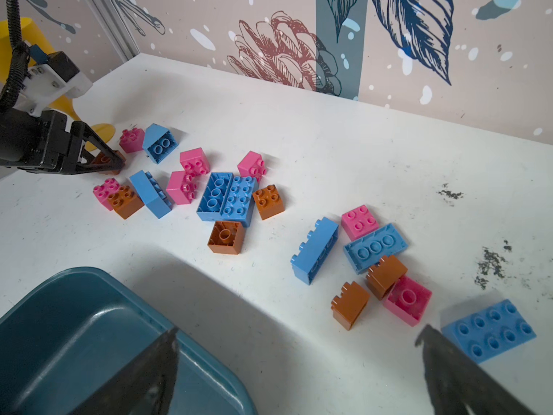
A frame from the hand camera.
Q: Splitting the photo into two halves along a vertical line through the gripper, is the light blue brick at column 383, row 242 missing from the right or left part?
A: Left.
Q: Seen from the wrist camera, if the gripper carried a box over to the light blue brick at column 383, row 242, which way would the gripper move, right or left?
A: Right.
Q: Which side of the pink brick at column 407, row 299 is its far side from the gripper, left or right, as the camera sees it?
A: Right.
